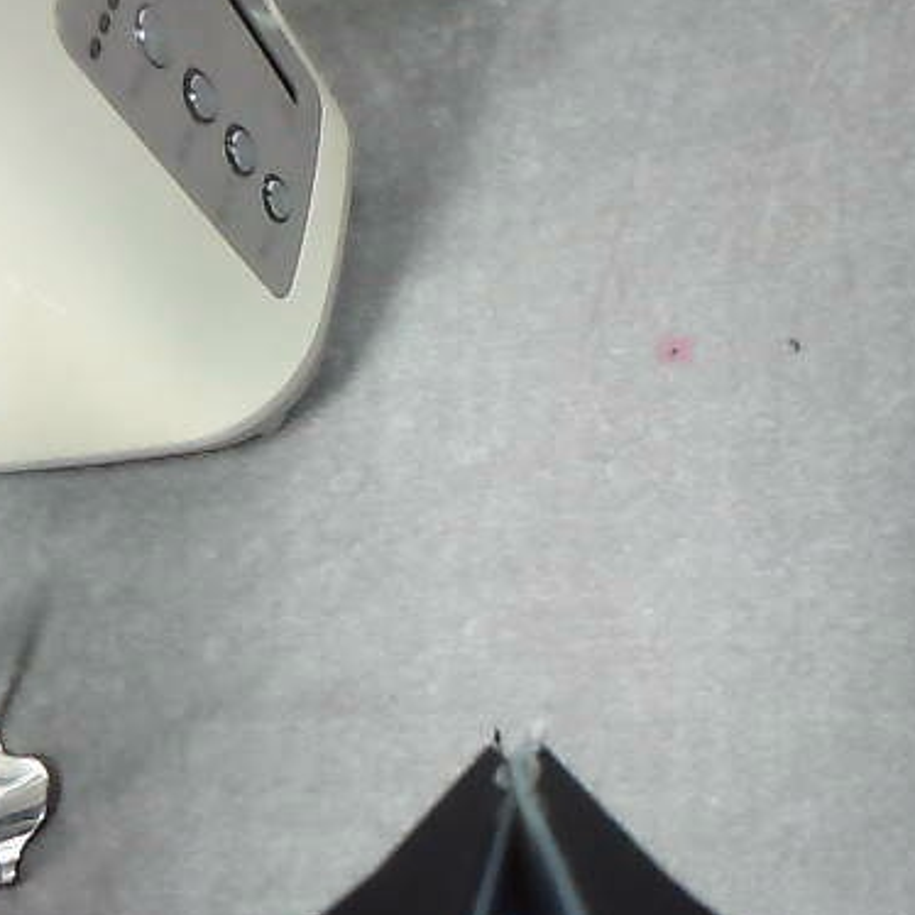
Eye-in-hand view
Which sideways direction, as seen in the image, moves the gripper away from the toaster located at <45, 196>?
right
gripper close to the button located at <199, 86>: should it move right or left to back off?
right
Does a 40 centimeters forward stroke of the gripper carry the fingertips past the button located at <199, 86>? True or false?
true
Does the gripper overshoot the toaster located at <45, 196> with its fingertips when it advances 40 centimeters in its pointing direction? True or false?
true
